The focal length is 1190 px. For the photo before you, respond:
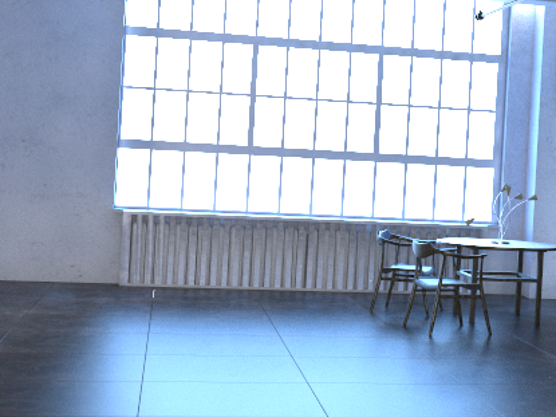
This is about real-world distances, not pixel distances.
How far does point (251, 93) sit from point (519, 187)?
11.5 ft

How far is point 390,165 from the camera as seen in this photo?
1460 cm

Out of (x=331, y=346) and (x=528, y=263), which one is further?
(x=528, y=263)

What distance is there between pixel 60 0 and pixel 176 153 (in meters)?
2.17

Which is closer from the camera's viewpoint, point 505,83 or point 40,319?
point 40,319

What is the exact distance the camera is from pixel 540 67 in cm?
1423

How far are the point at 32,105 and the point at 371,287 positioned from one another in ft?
14.5

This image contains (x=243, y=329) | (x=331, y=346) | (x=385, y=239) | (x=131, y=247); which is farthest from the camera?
(x=131, y=247)

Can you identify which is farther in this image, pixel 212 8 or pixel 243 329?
pixel 212 8

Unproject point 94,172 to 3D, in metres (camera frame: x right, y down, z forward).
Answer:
(-2.08, -0.42, 14.19)

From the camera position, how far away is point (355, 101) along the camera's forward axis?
14.5 meters

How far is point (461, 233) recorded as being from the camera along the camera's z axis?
14.4 m

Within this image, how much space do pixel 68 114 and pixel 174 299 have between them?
2.72 metres

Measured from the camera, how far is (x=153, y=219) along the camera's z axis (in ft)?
46.1

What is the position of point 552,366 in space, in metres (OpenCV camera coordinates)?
(2.17, 1.26, 9.27)

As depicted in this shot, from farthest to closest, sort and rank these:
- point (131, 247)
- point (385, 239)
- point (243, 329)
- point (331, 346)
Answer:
point (131, 247)
point (385, 239)
point (243, 329)
point (331, 346)

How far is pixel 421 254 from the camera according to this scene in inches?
434

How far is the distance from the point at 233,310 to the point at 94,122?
3292mm

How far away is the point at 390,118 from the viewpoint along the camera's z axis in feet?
47.8

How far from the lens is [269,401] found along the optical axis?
764 centimetres

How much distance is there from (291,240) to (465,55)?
317 cm

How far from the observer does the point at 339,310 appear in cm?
1245

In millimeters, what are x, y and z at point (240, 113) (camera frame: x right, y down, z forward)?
(-439, -1140, 14417)
